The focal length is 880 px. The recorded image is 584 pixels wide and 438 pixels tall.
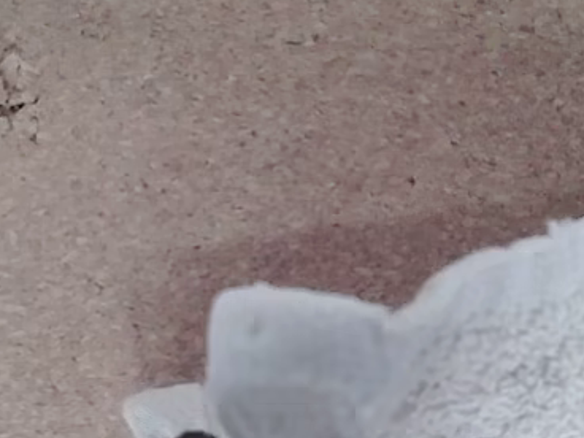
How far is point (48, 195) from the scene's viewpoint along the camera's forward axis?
14.5 cm

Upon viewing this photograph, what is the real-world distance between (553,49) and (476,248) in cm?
3.9

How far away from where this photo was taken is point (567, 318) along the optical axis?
0.441 ft

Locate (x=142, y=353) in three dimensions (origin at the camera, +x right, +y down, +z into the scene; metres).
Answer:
(-0.026, 0.023, 0.148)

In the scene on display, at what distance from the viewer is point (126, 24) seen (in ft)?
0.47

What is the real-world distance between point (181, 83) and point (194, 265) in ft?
0.10

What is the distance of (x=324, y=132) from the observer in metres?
0.15

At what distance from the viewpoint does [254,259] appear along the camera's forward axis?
0.15 metres

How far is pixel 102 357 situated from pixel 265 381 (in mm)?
32

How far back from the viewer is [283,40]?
14.6 centimetres

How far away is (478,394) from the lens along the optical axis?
13.4 cm

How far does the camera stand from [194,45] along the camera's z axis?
0.15 meters

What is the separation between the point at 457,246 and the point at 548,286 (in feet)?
0.06

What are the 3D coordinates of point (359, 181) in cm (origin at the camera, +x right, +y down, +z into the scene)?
(1.1, -0.6, 14.8)

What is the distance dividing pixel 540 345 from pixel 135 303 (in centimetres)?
6.8

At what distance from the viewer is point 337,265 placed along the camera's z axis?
0.487 ft

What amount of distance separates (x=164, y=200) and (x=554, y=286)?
66mm

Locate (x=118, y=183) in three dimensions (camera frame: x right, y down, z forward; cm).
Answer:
(-3.0, -0.6, 14.6)
